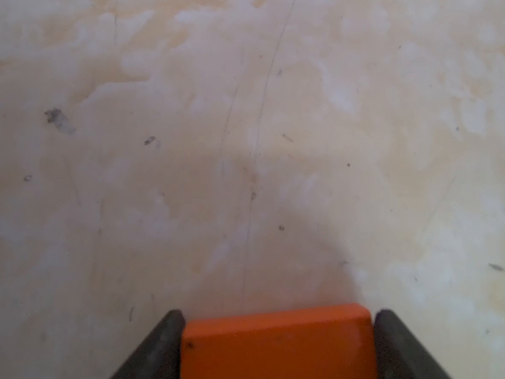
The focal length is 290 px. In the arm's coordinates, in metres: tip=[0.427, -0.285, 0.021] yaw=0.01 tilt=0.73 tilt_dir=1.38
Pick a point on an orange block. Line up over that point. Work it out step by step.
Orange block: at (278, 368)
Where the gripper would land: (278, 327)
Gap right in the picture ≈ -0.001 m
Gap up in the picture ≈ -0.010 m
Picture right, in the arm's axes = (cos(yaw), sin(yaw)) = (cos(0.01), sin(0.01)) = (1.000, 0.010)
Picture up, in the arm's axes = (-sin(yaw), cos(yaw)) = (-0.010, 1.000)
Move = gap right × picture right + gap up × picture up = -0.001 × (1.000, 0.010) + (-0.010) × (-0.010, 1.000) = (-0.001, -0.010) m
Goal = tip + move = (0.427, -0.285) + (-0.001, -0.010) = (0.426, -0.295) m
Length of the move = √((-0.001)² + (-0.010)²) = 0.010 m
Lined up to begin with (within 0.02 m)? 0.010 < 0.02, so yes
